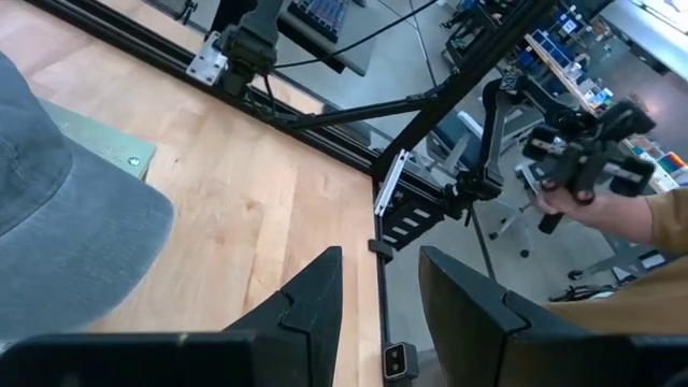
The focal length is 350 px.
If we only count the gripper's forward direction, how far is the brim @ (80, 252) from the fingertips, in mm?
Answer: I'd say 90 millimeters.
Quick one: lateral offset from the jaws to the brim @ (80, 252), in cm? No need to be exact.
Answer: 17 centimeters to the left or so.
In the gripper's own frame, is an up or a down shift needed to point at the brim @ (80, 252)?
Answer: Move down.
